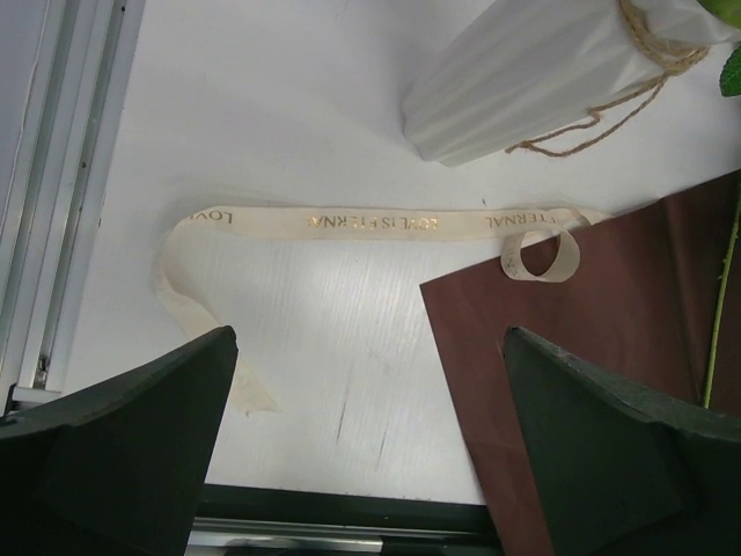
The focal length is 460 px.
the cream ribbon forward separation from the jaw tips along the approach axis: 17.5 cm
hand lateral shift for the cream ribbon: 8.4 cm left
